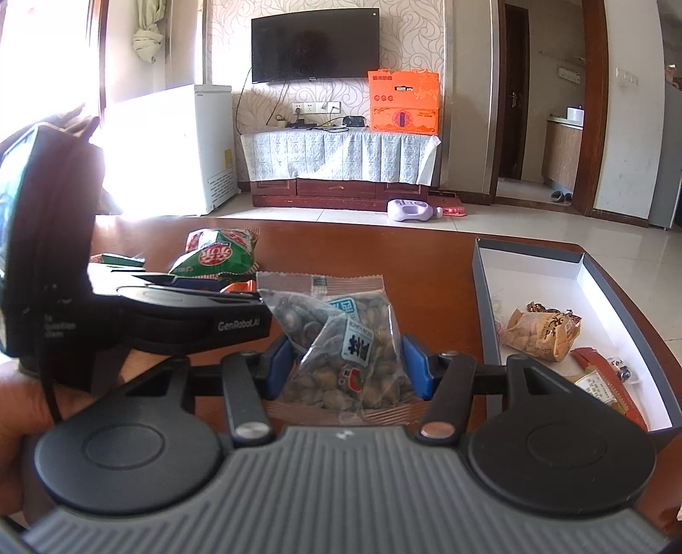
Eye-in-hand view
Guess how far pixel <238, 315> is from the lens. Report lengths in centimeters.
13.8 centimeters

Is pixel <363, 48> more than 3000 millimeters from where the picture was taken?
No

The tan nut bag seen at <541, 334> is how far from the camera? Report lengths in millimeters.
231 millimeters

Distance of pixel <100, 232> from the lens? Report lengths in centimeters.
55.9 centimeters

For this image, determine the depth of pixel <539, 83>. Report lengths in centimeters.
270.4 centimeters

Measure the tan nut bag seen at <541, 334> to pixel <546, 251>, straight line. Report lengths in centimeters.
20.1 centimeters

